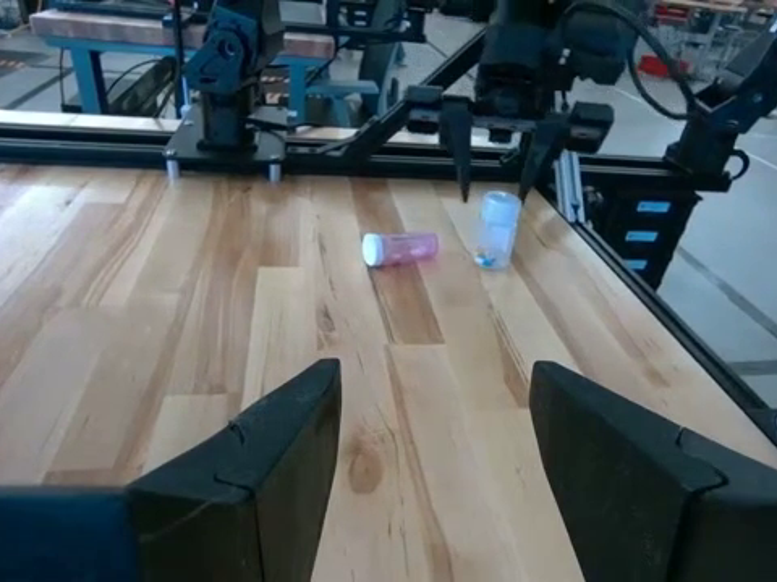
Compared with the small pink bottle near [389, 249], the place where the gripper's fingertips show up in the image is lower.
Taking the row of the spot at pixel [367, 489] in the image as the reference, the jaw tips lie above it.
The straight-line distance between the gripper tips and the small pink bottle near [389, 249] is 13 inches.
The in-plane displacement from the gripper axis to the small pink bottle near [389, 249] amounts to 1 inch to the left and 2 inches down.
